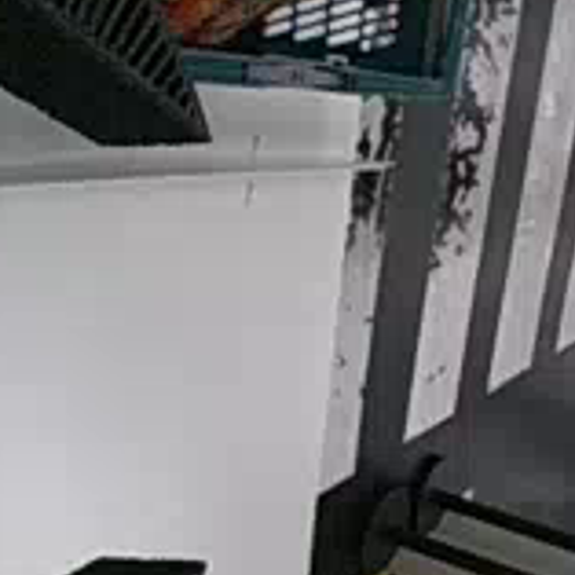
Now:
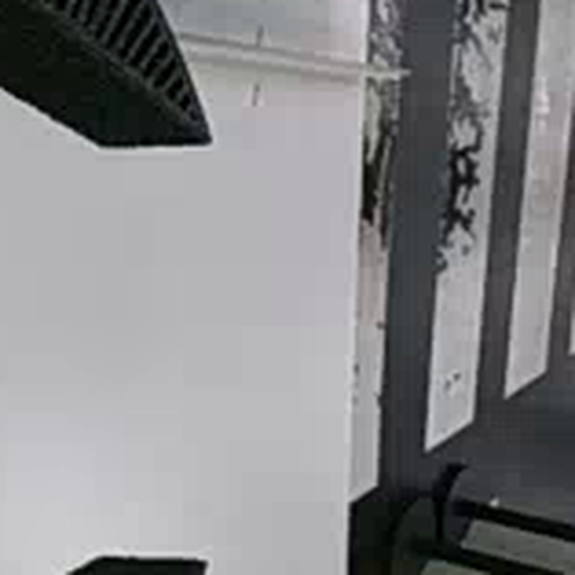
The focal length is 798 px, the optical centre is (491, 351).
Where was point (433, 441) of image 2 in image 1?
[413, 432]
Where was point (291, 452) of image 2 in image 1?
[259, 501]
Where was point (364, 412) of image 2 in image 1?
[344, 405]
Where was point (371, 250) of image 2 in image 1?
[365, 249]
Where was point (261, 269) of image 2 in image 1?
[242, 344]
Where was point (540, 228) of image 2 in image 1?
[536, 229]
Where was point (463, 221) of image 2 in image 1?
[459, 221]
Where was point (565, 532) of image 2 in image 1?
[534, 531]
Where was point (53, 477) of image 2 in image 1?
[41, 544]
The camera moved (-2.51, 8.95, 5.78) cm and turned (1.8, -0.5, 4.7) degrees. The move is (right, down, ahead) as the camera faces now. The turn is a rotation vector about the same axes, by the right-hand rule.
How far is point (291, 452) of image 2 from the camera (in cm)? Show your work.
Same point in image 1: (259, 501)
Lens distortion: small
Corrected for the turn = (259, 501) rotated by (-1.8, 0.5, -4.7) degrees = (279, 545)
Disparity in y = 545 - 452 = 93 px
Pixels from centre = 545 - 351 = 194 px
Depth = (focal length · move down - pixels from centre · move ahead) / disparity = (798 · 8.95 - 194 · 5.78) / 93 = (7142.1 - 1121.32) / 93 = 6020.78 / 93 = 64.7 cm
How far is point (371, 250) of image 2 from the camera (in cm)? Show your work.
Same point in image 1: (365, 249)
Lens distortion: small
Corrected for the turn = (365, 249) rotated by (-1.8, 0.5, -4.7) degrees = (366, 285)
Disparity in y = 285 - 250 = 35 px
Pixels from centre = 285 - 351 = -66 px
Depth = (focal length · move down - pixels from centre · move ahead) / disparity = (798 · 8.95 - (-66) · 5.78) / 35 = (7142.1 - (-381.48)) / 35 = 7523.58 / 35 = 215.0 cm
